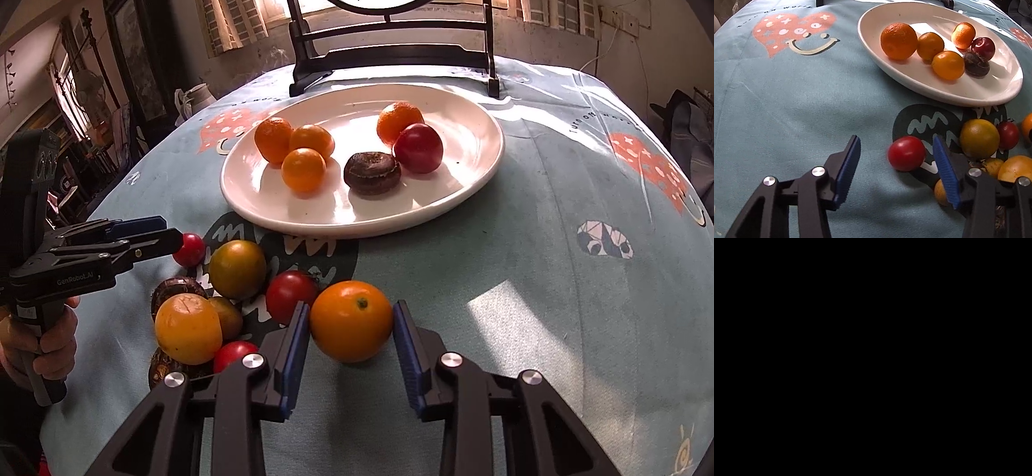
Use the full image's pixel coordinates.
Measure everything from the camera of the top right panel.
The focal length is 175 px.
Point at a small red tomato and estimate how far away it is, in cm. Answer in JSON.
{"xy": [907, 153], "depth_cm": 12.7}
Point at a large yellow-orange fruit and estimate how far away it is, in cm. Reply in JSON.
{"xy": [1019, 169], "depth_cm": 9.9}
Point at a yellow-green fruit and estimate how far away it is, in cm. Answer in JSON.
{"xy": [979, 139], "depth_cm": 13.5}
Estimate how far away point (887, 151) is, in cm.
14.7
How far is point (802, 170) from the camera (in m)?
0.118
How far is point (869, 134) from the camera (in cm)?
15.4
